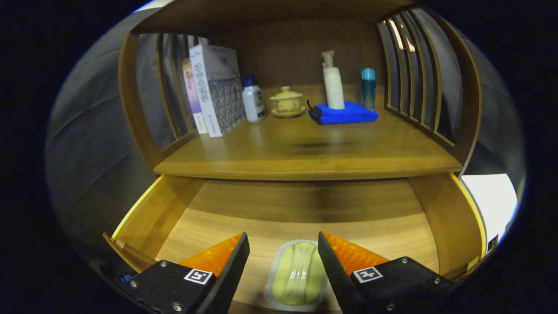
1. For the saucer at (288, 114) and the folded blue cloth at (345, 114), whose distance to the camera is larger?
the saucer
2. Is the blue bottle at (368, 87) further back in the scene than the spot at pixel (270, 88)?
no
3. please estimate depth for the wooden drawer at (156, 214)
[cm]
21.9cm
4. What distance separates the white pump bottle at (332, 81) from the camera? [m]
0.346m
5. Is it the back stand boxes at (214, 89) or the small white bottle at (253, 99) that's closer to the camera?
the back stand boxes
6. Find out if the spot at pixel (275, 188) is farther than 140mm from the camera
yes
